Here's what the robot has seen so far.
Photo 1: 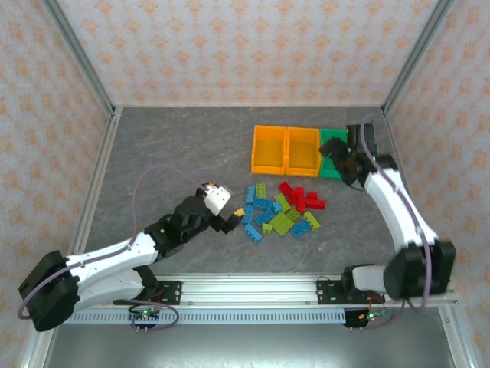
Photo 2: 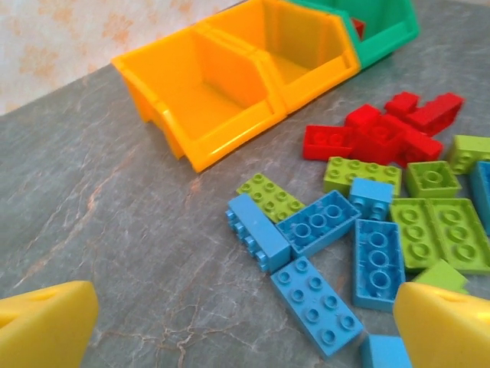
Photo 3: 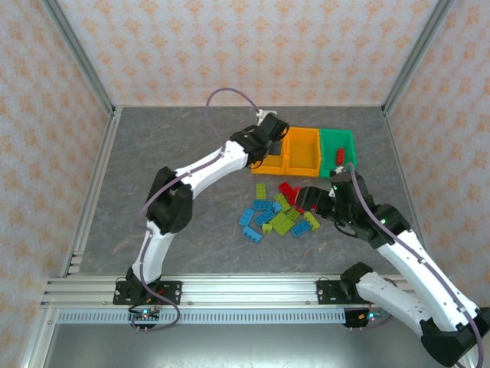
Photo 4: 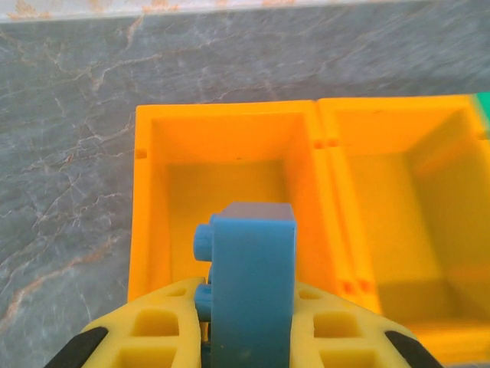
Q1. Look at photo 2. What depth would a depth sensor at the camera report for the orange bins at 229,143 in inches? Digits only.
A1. 12

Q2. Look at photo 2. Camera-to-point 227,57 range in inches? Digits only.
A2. 14

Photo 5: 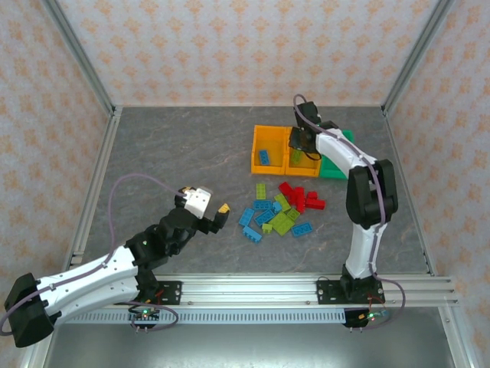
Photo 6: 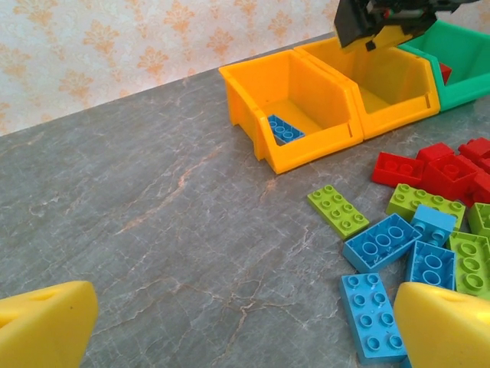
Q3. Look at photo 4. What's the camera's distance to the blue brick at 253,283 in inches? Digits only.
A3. 3

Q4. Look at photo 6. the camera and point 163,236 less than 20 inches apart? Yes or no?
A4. Yes

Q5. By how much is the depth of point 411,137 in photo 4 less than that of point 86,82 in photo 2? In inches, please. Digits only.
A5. 9

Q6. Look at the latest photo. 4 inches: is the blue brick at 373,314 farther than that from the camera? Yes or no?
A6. Yes

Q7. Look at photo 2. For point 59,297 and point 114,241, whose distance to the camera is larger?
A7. point 114,241

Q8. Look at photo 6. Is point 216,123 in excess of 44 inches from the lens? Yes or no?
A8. No

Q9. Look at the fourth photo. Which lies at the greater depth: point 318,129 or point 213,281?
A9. point 318,129

